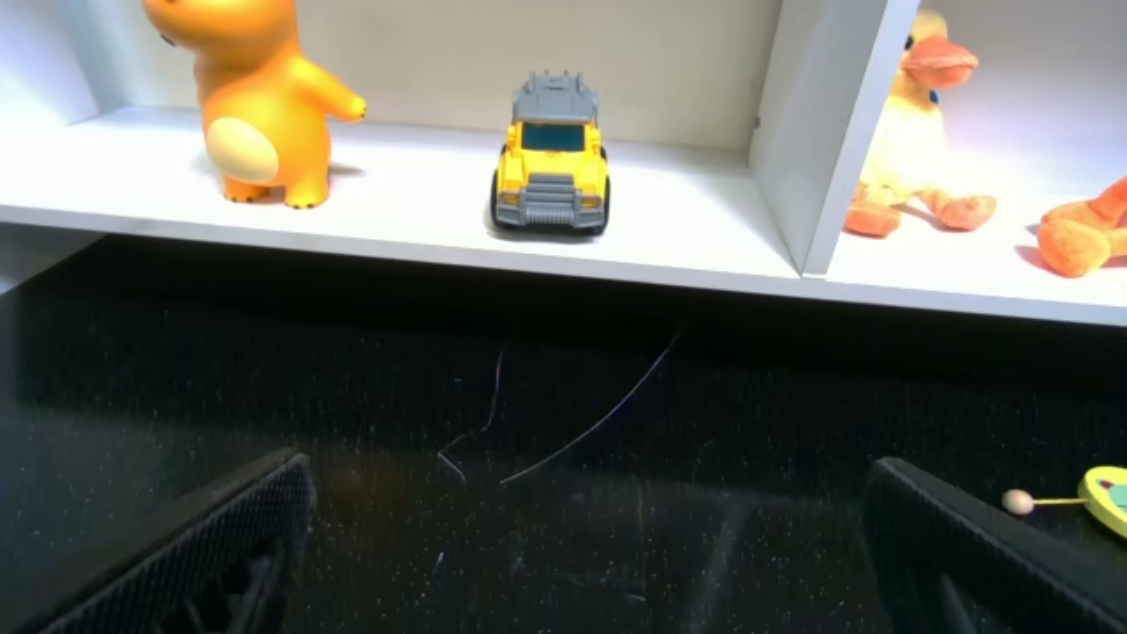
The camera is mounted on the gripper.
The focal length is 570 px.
Would a gripper entering from the right border of the photo reach the orange toy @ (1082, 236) sooner than one entering from the left border? Yes
If you stood behind the camera looking the way it points, which hand would be on the side of the orange toy: right or left? Right
